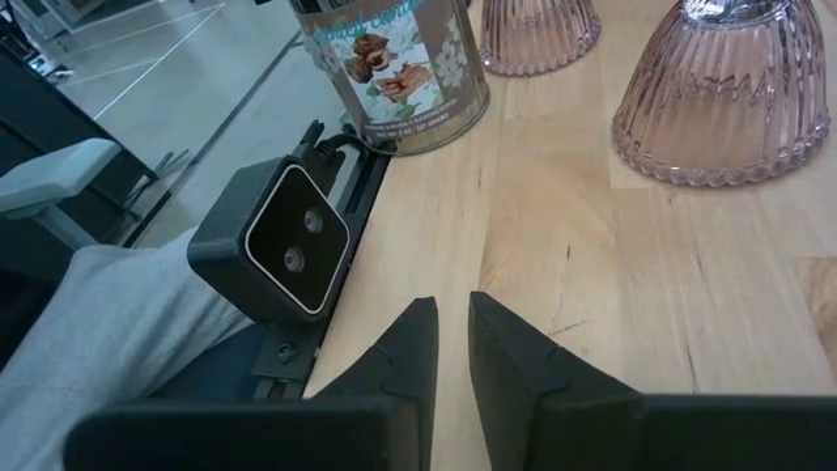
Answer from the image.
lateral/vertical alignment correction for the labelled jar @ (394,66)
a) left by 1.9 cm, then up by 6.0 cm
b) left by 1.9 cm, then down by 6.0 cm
a) left by 1.9 cm, then up by 6.0 cm

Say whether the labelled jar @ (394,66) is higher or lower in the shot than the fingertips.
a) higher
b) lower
a) higher

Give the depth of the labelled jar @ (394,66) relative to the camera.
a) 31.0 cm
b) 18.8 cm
b) 18.8 cm

